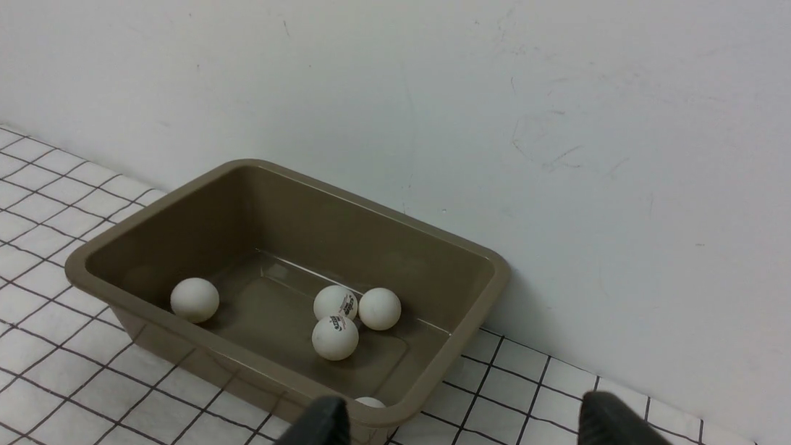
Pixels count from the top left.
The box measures 21 centimeters across.
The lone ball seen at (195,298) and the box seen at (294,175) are 15 centimeters apart.
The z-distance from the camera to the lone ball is 57 centimeters.
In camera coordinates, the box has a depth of 63 centimeters.
